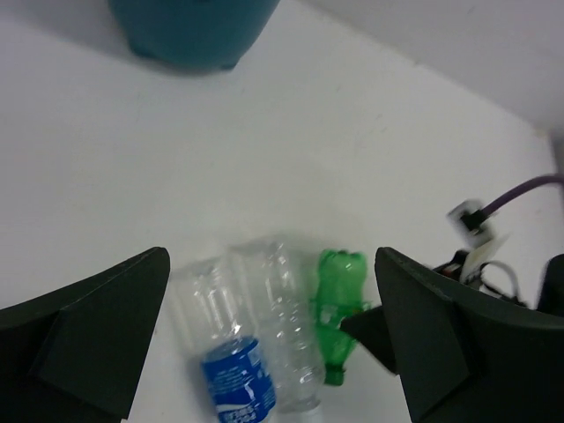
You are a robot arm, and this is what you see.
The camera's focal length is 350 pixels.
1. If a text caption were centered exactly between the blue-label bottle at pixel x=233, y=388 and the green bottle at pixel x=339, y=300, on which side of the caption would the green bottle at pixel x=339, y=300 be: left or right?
Right.
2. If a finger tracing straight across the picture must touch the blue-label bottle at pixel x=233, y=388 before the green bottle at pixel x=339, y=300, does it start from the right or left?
Left.
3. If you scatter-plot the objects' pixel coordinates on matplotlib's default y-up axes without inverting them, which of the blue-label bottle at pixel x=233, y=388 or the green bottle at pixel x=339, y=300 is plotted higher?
The blue-label bottle.
